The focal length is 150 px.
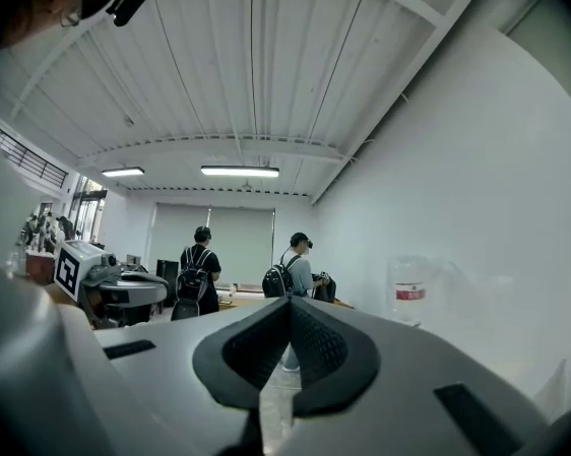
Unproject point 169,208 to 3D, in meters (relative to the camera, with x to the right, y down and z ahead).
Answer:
(-2.894, -0.470, 3.327)

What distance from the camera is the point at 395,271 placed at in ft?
2.56

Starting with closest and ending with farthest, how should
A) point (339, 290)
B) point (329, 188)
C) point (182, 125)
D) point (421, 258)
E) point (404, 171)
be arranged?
point (421, 258) < point (404, 171) < point (182, 125) < point (339, 290) < point (329, 188)

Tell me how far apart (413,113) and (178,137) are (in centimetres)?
264.2

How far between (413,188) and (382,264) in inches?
30.03

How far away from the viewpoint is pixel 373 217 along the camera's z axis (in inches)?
59.93

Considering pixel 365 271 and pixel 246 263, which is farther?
pixel 246 263

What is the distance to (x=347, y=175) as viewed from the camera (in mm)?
2112

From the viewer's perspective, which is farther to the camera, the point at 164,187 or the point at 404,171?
the point at 164,187

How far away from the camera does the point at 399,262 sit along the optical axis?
2.535 ft

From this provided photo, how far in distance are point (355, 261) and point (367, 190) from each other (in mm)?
902

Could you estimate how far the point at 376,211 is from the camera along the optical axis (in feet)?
4.82

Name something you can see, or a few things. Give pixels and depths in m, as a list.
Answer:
- bottle [408,288]: 0.692 m

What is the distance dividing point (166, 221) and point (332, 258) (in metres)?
3.88

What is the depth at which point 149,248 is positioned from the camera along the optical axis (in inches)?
123.95

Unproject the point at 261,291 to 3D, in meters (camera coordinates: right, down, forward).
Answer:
(-0.558, 1.478, 3.398)

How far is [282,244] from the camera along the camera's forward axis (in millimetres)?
3447

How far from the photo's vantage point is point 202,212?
3.42 metres
